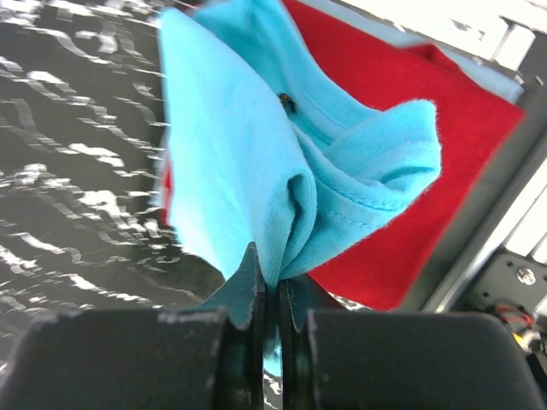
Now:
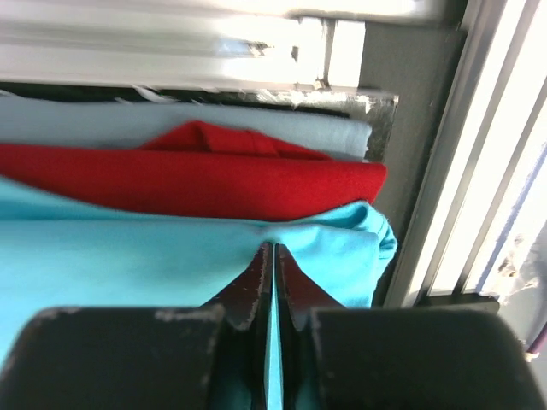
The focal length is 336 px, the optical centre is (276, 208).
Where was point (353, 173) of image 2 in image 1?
[502, 105]
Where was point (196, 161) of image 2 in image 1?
[421, 63]
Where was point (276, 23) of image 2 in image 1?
[480, 15]
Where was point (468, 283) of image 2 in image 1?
[540, 251]
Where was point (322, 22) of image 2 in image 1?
[508, 22]
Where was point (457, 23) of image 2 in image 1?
out of view
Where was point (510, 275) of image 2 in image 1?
out of view
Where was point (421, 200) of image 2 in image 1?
[526, 168]
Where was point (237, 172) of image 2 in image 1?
[440, 77]
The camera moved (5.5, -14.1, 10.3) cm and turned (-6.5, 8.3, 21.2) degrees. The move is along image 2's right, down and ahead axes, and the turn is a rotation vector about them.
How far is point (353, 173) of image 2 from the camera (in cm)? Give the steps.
Match in image 1: (502, 105)
Lens distortion: small
With the camera's turn undone = (502, 105) rotated by (6.5, -8.3, -21.2) degrees = (391, 6)
Disparity in y = 6 - 173 = -167 px
Pixels from centre = 6 - 208 = -202 px
Depth = (focal length · move down - pixels from centre · move ahead) / disparity = (336 · (-14.1) - (-202) · 10.3) / (-167) = (-4737.6 - (-2080.6)) / (-167) = -2657 / (-167) = 15.9 cm
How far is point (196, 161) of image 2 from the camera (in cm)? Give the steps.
Match in image 1: (421, 63)
Lens distortion: small
With the camera's turn undone = (421, 63) rotated by (6.5, -8.3, -21.2) degrees = (305, -13)
Disparity in y = -13 - 161 = -174 px
Pixels from centre = -13 - 208 = -221 px
Depth = (focal length · move down - pixels from centre · move ahead) / disparity = (336 · (-14.1) - (-221) · 10.3) / (-174) = (-4737.6 - (-2276.3)) / (-174) = -2461.3 / (-174) = 14.1 cm
